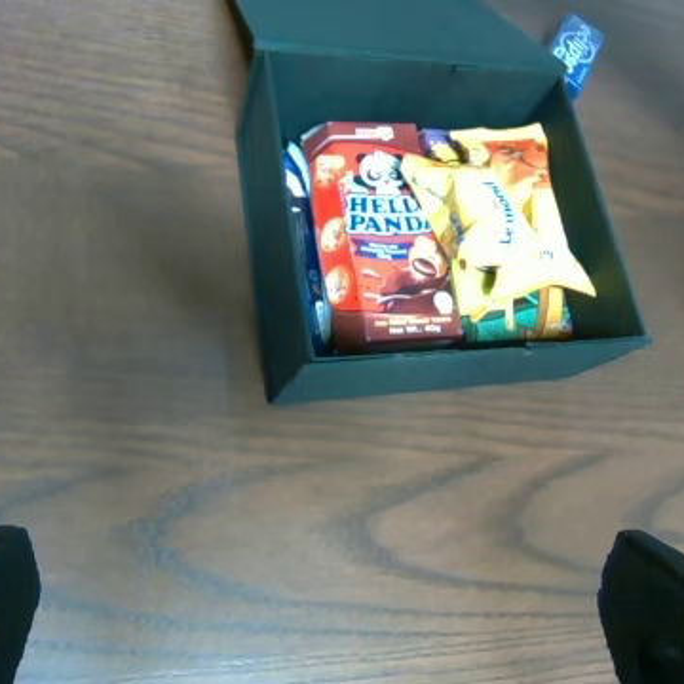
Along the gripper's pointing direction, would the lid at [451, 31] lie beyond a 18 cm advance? Yes
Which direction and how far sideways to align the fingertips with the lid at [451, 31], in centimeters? 8.8 cm to the right, roughly.
